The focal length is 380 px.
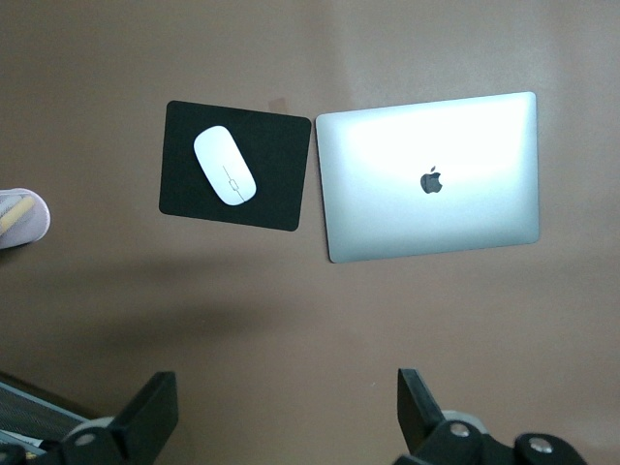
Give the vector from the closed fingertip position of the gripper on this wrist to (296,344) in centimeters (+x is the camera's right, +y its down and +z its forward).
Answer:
(-1.4, 10.3, 41.1)

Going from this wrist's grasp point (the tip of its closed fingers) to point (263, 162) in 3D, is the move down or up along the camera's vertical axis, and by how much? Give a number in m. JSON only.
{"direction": "up", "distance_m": 0.168}

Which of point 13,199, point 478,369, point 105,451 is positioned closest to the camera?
point 105,451

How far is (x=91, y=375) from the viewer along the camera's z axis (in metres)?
0.591

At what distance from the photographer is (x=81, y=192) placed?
0.549 m

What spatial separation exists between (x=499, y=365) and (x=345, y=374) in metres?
0.237

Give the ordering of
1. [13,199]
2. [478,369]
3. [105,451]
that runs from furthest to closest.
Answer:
[478,369] → [13,199] → [105,451]

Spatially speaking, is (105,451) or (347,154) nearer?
(105,451)

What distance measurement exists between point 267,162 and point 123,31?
0.267 metres

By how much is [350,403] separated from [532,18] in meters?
0.609

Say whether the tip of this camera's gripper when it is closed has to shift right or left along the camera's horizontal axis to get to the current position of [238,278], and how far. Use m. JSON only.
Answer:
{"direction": "left", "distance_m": 0.101}

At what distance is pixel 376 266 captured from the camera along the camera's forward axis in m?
0.554

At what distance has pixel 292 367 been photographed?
581 mm

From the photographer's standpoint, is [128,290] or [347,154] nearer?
[347,154]

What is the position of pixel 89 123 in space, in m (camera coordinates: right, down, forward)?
(-0.320, -0.162, 0.534)

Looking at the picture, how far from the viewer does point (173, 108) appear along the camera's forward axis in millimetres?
528

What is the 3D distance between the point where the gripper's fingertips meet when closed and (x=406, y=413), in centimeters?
5.3

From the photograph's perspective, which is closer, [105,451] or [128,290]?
[105,451]

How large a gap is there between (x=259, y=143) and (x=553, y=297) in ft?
1.605

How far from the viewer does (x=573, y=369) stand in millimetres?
571

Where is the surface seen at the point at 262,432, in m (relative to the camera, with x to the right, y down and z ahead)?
(-0.082, 0.314, 0.598)

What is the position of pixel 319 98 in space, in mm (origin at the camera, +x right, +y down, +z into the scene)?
(9, -193, 521)

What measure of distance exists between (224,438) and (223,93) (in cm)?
53.2

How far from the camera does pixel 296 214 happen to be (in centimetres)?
54.6

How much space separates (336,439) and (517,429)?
0.940 feet

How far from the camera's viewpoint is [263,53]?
51.4 centimetres

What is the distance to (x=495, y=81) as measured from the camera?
0.512 m
